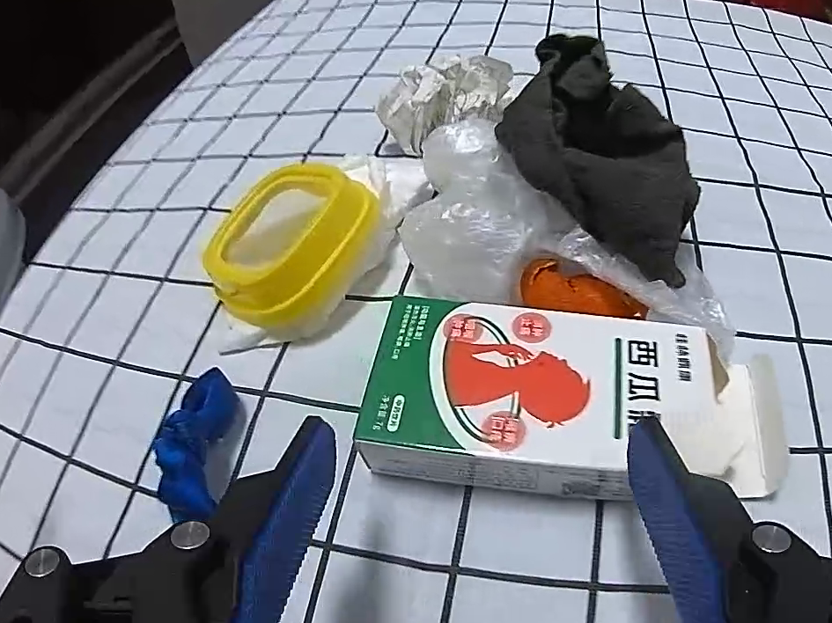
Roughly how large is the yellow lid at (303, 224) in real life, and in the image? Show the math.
Real size ~ 6.6 cm
Endpoints: (242, 319), (339, 169)
Apparent size = sqrt((339 - 242)**2 + (319 - 169)**2) = 179 px
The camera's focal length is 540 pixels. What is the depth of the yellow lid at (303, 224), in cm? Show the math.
Distance from the camera = focal length * real size / apparent size = 540 * 6.6 / 179 = 19.9 cm
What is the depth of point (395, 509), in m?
0.150
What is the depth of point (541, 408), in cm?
14.0
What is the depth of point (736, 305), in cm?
19.3
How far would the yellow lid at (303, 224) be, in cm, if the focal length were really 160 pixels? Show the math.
Distance from the camera = focal length * real size / apparent size = 160 * 6.6 / 179 = 5.9 cm
